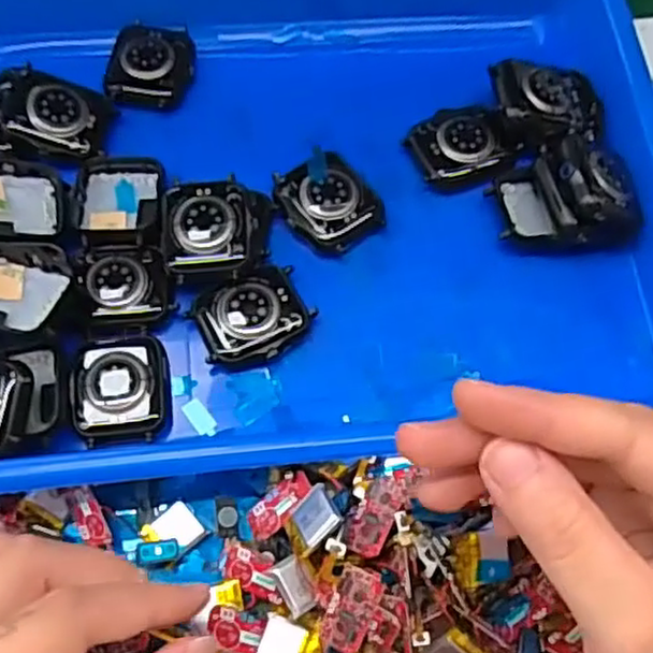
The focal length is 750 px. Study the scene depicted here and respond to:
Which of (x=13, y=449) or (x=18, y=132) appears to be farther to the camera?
(x=18, y=132)

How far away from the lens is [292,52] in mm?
381

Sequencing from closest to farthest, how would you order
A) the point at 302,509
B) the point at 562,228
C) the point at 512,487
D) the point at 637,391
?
the point at 512,487, the point at 302,509, the point at 637,391, the point at 562,228

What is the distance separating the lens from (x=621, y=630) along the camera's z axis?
170 millimetres

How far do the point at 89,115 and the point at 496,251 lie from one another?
185 mm

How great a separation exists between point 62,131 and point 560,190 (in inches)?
8.27

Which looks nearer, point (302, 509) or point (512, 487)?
point (512, 487)

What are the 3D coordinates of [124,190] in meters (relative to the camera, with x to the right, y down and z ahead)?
(-0.087, -0.057, 0.331)

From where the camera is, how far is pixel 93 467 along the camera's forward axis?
0.27m

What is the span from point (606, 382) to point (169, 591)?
0.19 meters

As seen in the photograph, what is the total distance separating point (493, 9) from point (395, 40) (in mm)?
49

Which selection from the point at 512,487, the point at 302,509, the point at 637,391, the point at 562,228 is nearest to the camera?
the point at 512,487

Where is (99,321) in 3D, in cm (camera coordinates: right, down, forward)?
(-8.8, -0.1, 29.2)

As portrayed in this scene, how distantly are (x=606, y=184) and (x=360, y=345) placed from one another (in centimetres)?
11.9

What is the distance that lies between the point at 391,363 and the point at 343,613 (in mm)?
106

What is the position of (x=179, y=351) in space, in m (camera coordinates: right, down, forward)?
(-0.060, 0.011, 0.308)

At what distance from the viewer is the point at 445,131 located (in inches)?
13.44

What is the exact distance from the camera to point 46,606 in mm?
176

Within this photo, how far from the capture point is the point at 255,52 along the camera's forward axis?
14.87 inches

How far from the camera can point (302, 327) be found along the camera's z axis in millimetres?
302

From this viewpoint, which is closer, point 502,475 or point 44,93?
point 502,475

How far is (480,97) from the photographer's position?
0.36m

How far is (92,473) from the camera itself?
0.891 ft
